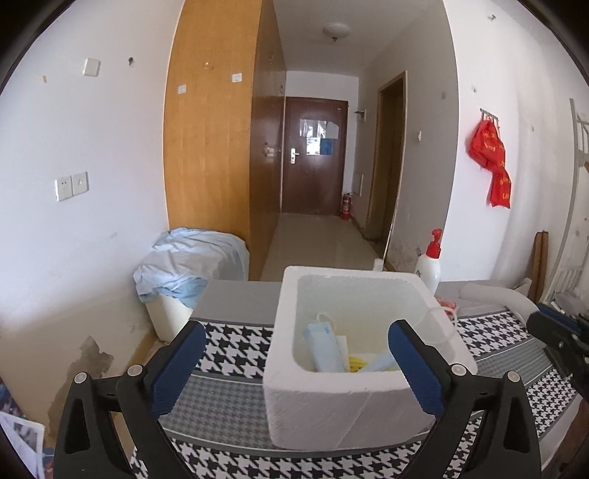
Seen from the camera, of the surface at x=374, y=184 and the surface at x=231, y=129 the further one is the surface at x=374, y=184.
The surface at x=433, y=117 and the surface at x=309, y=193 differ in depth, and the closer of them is the surface at x=433, y=117.
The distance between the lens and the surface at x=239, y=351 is 1.2 ft.
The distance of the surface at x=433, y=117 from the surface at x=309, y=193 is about 8.8 ft.
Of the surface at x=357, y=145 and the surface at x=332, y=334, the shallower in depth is the surface at x=332, y=334.
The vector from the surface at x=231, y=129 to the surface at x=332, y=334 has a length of 4.2 ft.
